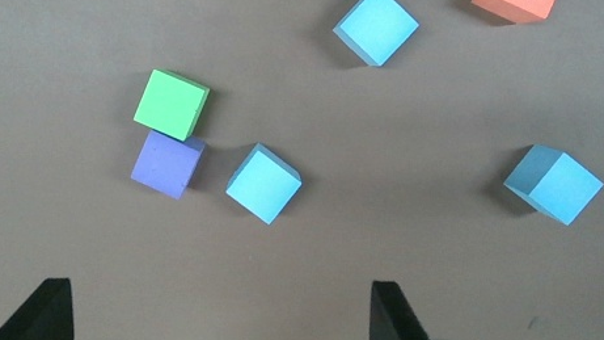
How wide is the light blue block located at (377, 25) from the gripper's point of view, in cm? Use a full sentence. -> The breadth of the light blue block located at (377, 25) is about 6.7 centimetres.
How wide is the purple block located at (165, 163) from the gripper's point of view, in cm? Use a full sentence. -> The breadth of the purple block located at (165, 163) is about 6.2 centimetres.
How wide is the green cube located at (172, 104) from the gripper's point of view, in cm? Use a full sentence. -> The breadth of the green cube located at (172, 104) is about 6.4 centimetres.
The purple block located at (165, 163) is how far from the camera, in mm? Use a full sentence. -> The camera is separated from the purple block located at (165, 163) by 560 millimetres.
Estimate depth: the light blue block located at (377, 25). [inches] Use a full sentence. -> Measured from the camera, the light blue block located at (377, 25) is 21.3 inches away.
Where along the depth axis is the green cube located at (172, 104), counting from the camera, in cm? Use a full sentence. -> Looking through the camera, the green cube located at (172, 104) is about 55.0 centimetres away.
